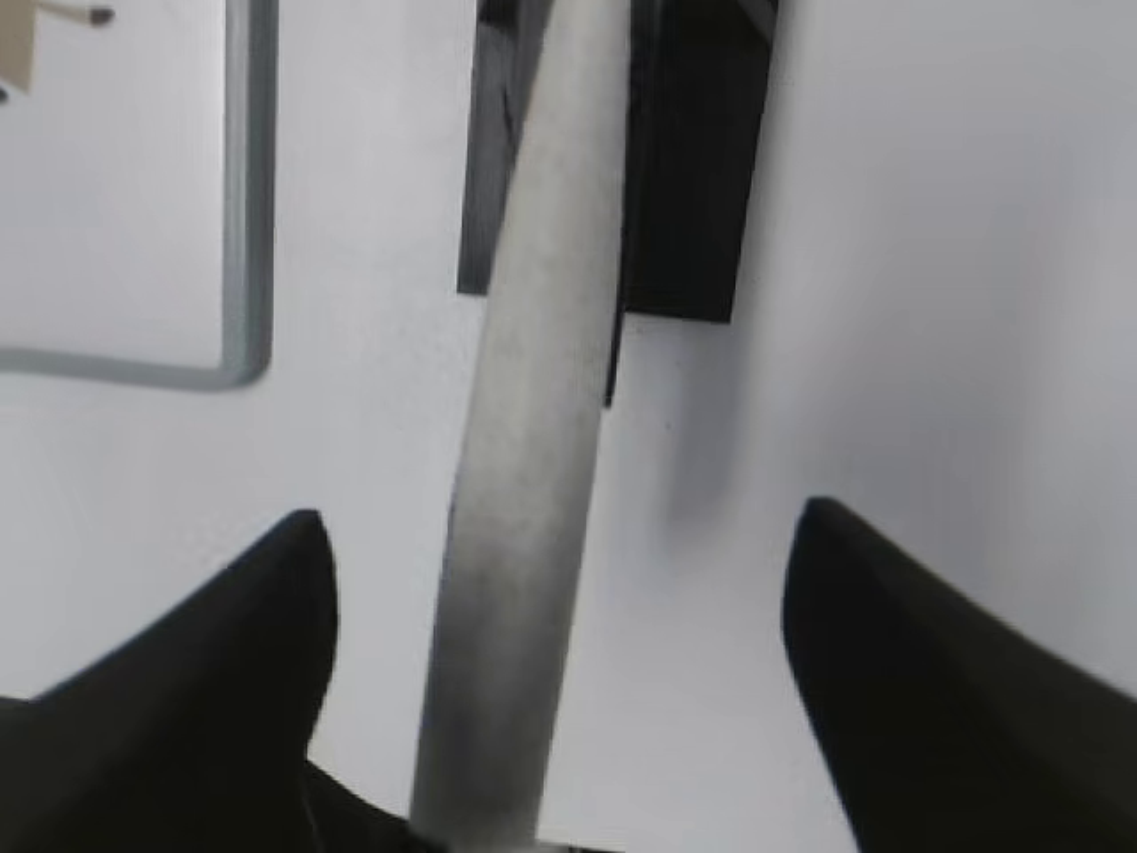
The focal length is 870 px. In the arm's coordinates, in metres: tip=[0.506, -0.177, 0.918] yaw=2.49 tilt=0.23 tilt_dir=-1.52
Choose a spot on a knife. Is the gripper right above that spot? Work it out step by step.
Knife: pixel (524, 446)
Spot straight below the gripper: (563, 577)
Error right in the picture ≈ -0.004 m
Error up in the picture ≈ 0.022 m
Picture right, in the arm's axes = (cos(yaw), sin(yaw)) = (cos(2.49), sin(2.49)) = (-0.795, 0.606)
Picture up, in the arm's axes = (-sin(yaw), cos(yaw)) = (-0.606, -0.795)
Move = error right × picture right + error up × picture up = -0.004 × (-0.795, 0.606) + 0.022 × (-0.606, -0.795) = (-0.010, -0.020) m
Goal = tip + move = (0.506, -0.177) + (-0.010, -0.020) = (0.496, -0.197) m
Length of the move = √((-0.010)² + (-0.020)²) = 0.022 m
Lined up (within 0.02 m)? 0.022 ≥ 0.02, so no
